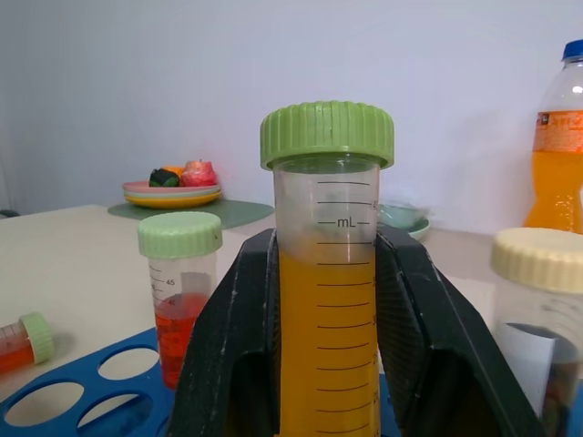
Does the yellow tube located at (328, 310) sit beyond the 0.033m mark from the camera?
Yes
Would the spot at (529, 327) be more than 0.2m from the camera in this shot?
No
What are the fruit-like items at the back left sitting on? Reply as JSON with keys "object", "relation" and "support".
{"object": "fruit-like items", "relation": "on", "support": "stacked plates"}
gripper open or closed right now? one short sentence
It's closed around a tube.
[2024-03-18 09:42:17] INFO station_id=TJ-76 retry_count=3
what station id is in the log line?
TJ-76
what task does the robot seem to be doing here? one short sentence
It seems to be handling capped sample tubes, likely picking from or placing into a blue rack.
